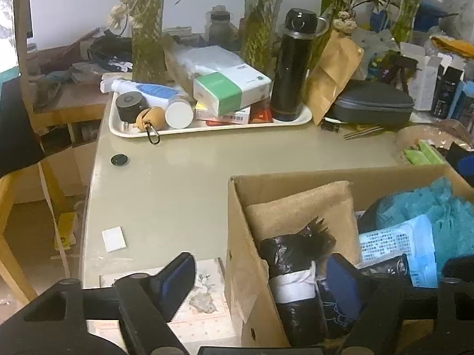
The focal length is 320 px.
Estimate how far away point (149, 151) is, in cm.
54.9
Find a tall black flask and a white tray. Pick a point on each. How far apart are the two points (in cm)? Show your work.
Tall black flask: at (301, 21), depth ≈ 53.8 cm
White tray: at (113, 123), depth ≈ 57.6 cm
Difference in the image plane ≈ 40.7 cm
Depth difference = 57.6 - 53.8 = 3.8 cm
Straight-line distance = sqrt(difference in the image plane^2 + depth difference^2) = sqrt(40.7^2 + 3.8^2) = 40.9 cm
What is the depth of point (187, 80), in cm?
65.0
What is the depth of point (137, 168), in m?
0.511
